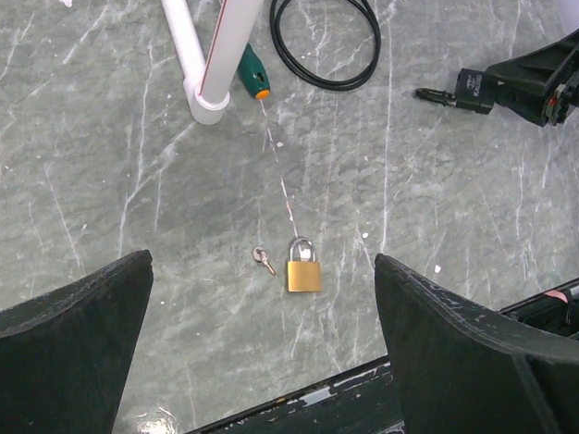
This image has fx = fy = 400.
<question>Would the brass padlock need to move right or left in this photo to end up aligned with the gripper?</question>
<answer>Left</answer>
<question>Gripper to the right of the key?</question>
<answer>Yes</answer>
